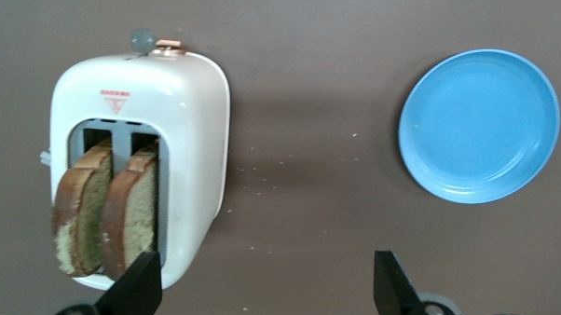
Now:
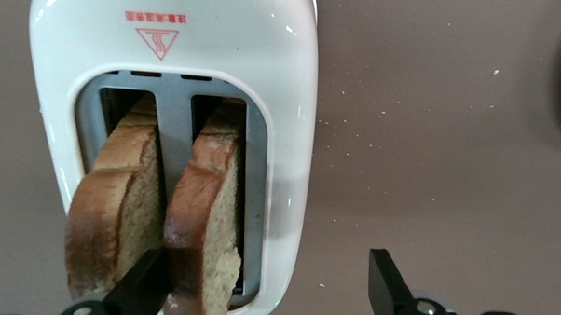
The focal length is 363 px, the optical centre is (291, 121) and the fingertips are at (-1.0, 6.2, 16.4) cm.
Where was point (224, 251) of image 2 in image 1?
[142, 223]
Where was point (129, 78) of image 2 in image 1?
[99, 123]
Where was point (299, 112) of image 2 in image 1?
[190, 143]
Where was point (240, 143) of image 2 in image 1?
[156, 161]
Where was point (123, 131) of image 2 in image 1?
[92, 151]
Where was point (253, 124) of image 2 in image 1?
[162, 149]
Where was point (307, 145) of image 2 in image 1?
[197, 163]
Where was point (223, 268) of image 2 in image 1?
[139, 231]
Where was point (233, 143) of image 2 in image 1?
[151, 159]
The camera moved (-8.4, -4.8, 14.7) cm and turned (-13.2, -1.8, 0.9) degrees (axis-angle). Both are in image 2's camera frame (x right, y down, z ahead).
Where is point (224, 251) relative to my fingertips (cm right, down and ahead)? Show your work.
Same point in image 1: (142, 223)
Lens distortion: small
Corrected for the turn = (142, 223) rotated by (13.2, 1.8, -0.9) degrees = (161, 138)
Shift in y = 138 - 251 = -113 px
Pixels from centre = 138 - 121 = 17 px
Depth = (focal length * move down - pixels from centre * move ahead) / shift = (363 * (-4.8) - 17 * 14.7) / (-113) = (-1742.4 - 249.9) / (-113) = -1992.3 / (-113) = 17.6 cm
Right of the camera = (x - centre x) * depth / focal length = (224 - 291) * 17.6 / 363 = -3.2 cm
Down from the camera = (y - centre y) * depth / focal length = (251 - 121) * 17.6 / 363 = 6.3 cm
From the fingertips = (right, down, depth) - fingertips = (-3.2, 6.3, 17.6) - (-1.0, 6.2, 16.4) = (-2.2, 0.1, 1.2) cm
Between the fingers? maybe
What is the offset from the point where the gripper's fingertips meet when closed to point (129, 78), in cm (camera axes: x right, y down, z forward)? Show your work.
Same point in image 1: (99, 123)
Lens distortion: small
Corrected for the turn = (99, 123) rotated by (13.2, 1.8, -0.9) degrees = (108, 42)
Shift in y = 42 - 78 = -36 px
Pixels from centre = 42 - 121 = -79 px
Depth = (focal length * move down - pixels from centre * move ahead) / shift = (363 * (-4.8) - (-79) * 14.7) / (-36) = (-1742.4 - (-1161.3)) / (-36) = -581.1 / (-36) = 16.1 cm
Right of the camera = (x - centre x) * depth / focal length = (129 - 291) * 16.1 / 363 = -7.2 cm
Down from the camera = (y - centre y) * depth / focal length = (78 - 121) * 16.1 / 363 = -1.9 cm
From the fingertips = (right, down, depth) - fingertips = (-7.2, -1.9, 16.1) - (-1.0, 6.2, 16.4) = (-6.2, -8.1, -0.3) cm
Between the fingers? no
